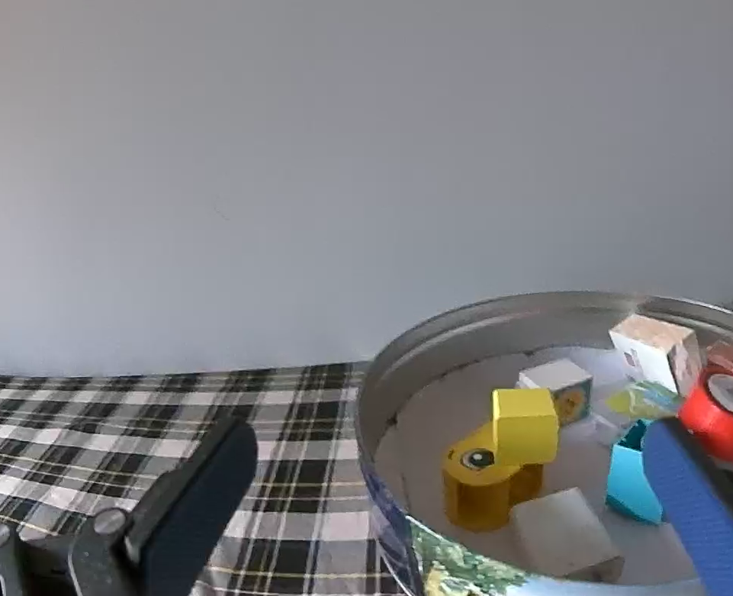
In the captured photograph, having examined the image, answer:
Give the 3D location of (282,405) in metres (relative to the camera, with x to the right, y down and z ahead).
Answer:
(-0.068, 0.084, 0.357)

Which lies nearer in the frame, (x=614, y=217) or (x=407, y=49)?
(x=407, y=49)

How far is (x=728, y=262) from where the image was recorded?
1.227 ft

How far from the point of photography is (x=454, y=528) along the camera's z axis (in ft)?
0.684

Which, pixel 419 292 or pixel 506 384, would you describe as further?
pixel 419 292

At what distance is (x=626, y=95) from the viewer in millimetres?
331

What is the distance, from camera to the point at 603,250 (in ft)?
1.240

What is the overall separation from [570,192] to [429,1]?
0.666 feet

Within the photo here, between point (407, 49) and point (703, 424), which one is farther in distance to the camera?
point (407, 49)

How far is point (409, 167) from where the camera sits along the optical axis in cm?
36.6

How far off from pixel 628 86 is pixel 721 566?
396mm

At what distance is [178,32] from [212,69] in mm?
52

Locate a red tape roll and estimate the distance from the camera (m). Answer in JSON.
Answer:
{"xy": [725, 416], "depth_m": 0.172}

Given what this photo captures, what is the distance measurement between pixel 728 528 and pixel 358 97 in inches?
14.34

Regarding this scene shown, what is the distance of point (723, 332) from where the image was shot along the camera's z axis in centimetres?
25.1

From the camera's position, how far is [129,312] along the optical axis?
41.9 centimetres

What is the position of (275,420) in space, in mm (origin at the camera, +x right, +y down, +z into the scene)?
(-70, 91, 340)

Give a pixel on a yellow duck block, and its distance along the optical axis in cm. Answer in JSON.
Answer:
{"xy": [500, 475], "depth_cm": 19.8}

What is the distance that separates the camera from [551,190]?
0.364m

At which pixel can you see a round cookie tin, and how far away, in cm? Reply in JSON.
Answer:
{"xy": [462, 576], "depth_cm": 13.0}

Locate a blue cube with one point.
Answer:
(634,477)
